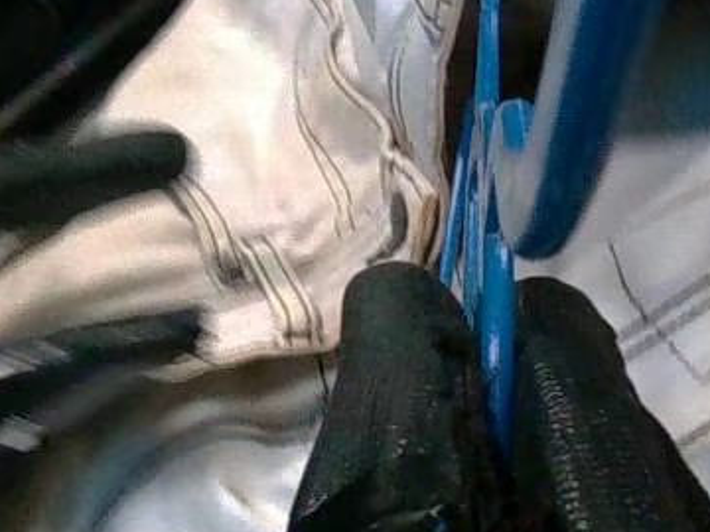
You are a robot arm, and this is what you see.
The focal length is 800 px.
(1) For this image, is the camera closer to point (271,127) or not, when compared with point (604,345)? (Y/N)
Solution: N
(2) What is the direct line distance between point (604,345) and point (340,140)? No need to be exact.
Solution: Straight line: 26 cm.
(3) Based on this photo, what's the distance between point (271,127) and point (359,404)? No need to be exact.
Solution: It's about 29 cm.
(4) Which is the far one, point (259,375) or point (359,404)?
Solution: It would be point (259,375).
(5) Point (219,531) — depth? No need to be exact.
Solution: Depth: 23 cm.
